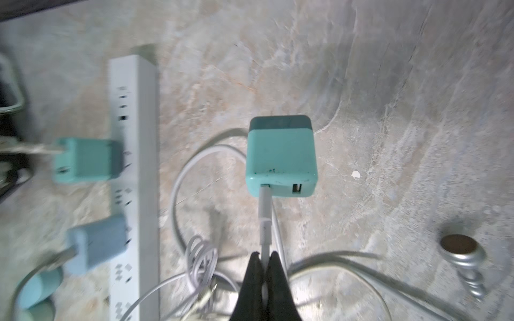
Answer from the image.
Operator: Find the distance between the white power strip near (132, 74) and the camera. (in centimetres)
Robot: 21.7 centimetres
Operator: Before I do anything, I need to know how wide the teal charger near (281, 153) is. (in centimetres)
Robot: 3.9 centimetres
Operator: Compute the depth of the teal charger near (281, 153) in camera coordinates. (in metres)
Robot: 0.104 metres
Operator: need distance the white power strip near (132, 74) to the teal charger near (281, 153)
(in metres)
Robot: 0.221 metres
